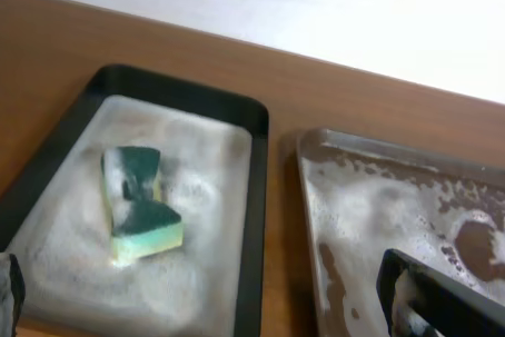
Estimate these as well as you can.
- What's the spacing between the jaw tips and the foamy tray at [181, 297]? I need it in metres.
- 0.184 m from the fingertips.
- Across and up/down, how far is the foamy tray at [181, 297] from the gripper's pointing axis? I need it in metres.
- You'd move 0.015 m left and 0.142 m down.
